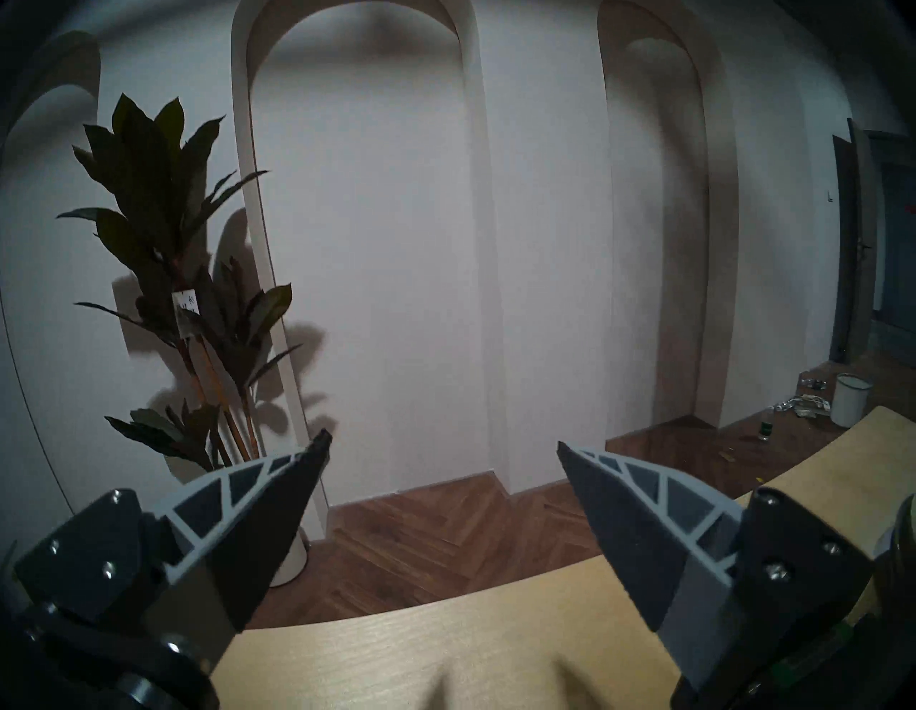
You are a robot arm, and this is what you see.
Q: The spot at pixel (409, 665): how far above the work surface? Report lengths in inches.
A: 0.0 inches
